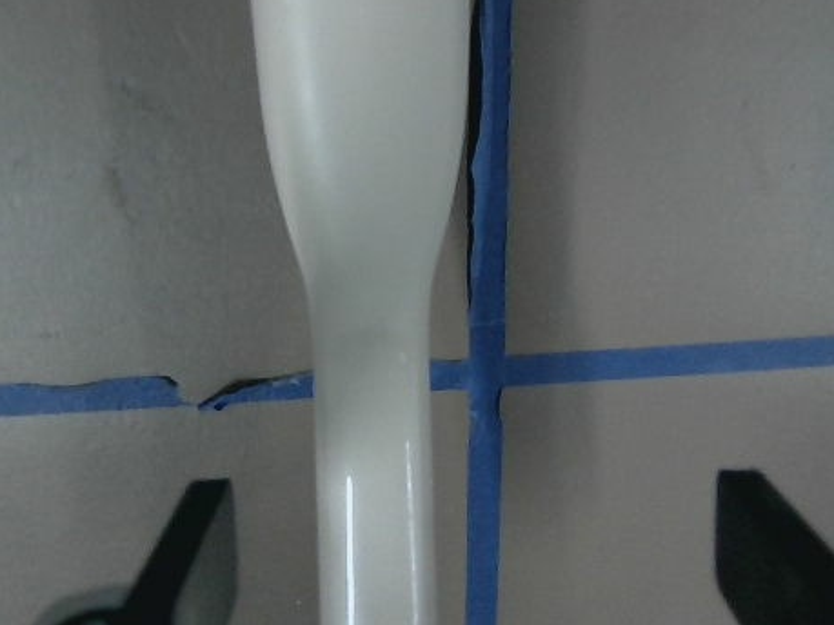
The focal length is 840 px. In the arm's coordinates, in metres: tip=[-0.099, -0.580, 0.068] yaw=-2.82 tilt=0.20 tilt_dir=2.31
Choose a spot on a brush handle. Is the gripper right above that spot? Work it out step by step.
Brush handle: at (358, 120)
Going straight down, the gripper lands at: (431, 337)
Error right in the picture ~ -0.018 m
Error up in the picture ~ 0.071 m
Picture right, in the arm's axes = (cos(yaw), sin(yaw)) = (cos(-2.82), sin(-2.82)) = (-0.949, -0.316)
Picture up, in the arm's axes = (-sin(yaw), cos(yaw)) = (0.316, -0.949)
Move = error right * picture right + error up * picture up = -0.018 * (-0.949, -0.316) + 0.071 * (0.316, -0.949) = (0.040, -0.062) m
Target = tip + move = (-0.099, -0.580) + (0.040, -0.062) = (-0.059, -0.642) m
Distance to move = sqrt(0.040**2 + (-0.062)**2) = 0.074 m
Lined up (within 0.02 m)? 0.074 >= 0.02, so no
